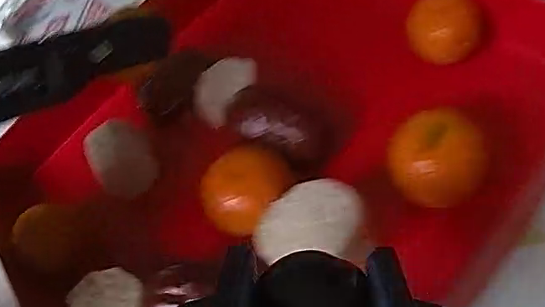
the orange seen at column 436, row 151 is the destination; in depth from the camera, the red box seen at column 314, row 7 goes closer
To sit at the horizontal centre of the frame, the orange seen at column 436, row 151 should move left.
Sliding the orange seen at column 436, row 151 over to the red box seen at column 314, row 7 would move it in the image in this vertical direction: up.
Moving the orange seen at column 436, row 151 over to the red box seen at column 314, row 7 requires a horizontal shift in the frame to the left.
